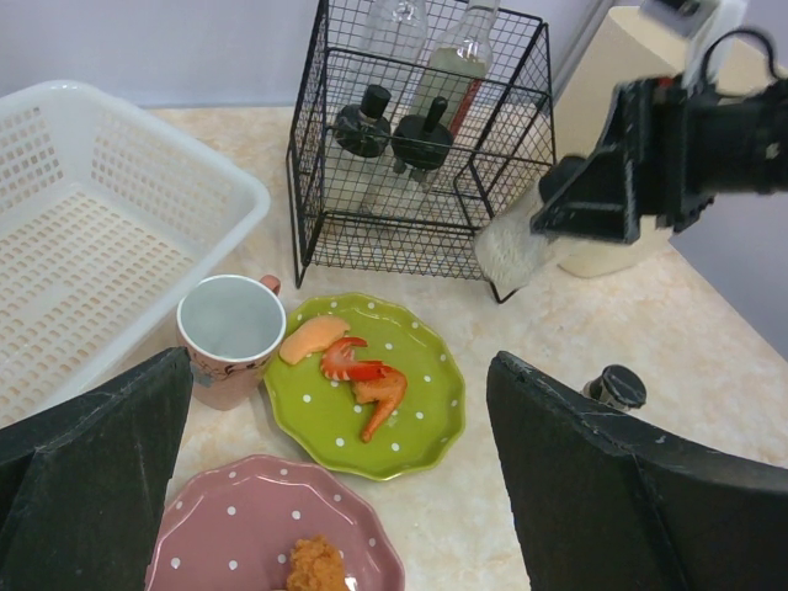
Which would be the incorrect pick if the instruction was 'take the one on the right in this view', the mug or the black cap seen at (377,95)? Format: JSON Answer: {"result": "the mug"}
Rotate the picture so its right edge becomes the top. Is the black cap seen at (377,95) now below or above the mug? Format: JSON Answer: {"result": "above"}
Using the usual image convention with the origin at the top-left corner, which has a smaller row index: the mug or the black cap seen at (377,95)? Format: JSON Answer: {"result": "the black cap"}
